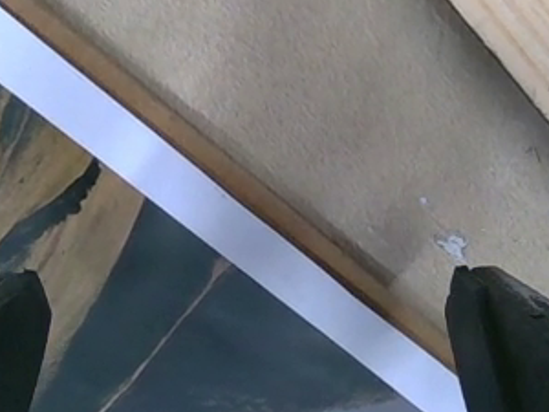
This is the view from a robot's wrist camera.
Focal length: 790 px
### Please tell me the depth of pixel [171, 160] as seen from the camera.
15.9 cm

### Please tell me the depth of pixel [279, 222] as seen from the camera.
16.6 cm

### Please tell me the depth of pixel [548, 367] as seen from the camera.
10.6 cm

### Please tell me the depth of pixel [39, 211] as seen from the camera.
16.6 cm

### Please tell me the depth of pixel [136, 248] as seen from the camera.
16.9 cm

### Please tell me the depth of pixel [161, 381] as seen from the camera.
18.4 cm

